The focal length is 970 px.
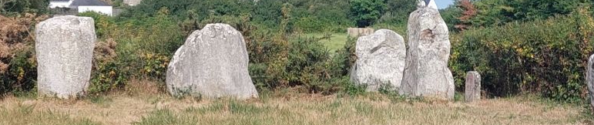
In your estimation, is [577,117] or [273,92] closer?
[577,117]

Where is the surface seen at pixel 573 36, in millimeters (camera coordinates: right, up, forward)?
(4572, 425, 15681)

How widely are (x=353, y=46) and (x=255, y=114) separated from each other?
691 centimetres

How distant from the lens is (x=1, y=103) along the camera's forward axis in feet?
46.5

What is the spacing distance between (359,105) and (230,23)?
482cm

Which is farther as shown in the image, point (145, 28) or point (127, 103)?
point (145, 28)

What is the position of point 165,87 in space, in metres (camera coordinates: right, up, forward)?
(-2.26, -0.43, 16.92)

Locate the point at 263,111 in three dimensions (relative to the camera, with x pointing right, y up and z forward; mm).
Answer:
(-438, -644, 12819)

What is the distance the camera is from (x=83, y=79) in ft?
51.0

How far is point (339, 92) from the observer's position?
57.4 feet

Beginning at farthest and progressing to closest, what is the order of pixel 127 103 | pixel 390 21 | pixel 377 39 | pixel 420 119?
1. pixel 390 21
2. pixel 377 39
3. pixel 127 103
4. pixel 420 119

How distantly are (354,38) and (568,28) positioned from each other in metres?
5.36

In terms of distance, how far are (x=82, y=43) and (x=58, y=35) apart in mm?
391

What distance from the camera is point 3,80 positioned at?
16.4m

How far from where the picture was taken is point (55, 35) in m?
15.4

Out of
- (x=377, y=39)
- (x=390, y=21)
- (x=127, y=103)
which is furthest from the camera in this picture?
(x=390, y=21)

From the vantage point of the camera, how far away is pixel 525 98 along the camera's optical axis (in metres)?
16.3

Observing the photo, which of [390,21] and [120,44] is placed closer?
[120,44]

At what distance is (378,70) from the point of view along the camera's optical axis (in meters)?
17.4

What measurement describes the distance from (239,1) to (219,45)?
1636 inches

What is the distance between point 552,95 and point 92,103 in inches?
299

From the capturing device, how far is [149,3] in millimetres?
52732

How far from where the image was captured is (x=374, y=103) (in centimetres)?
1485
